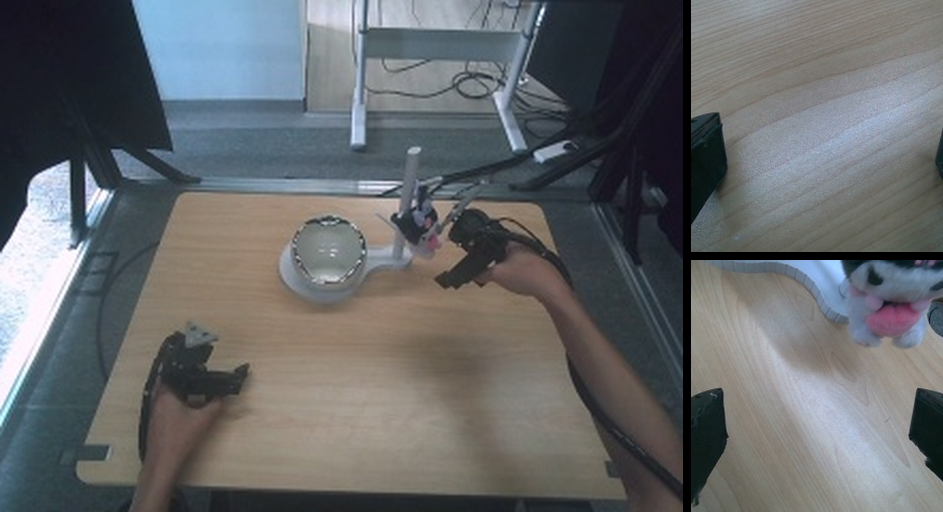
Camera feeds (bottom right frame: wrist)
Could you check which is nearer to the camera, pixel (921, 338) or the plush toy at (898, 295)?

The plush toy at (898, 295).

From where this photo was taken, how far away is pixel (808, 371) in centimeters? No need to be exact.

23 centimeters.

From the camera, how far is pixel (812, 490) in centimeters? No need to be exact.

21 centimeters.

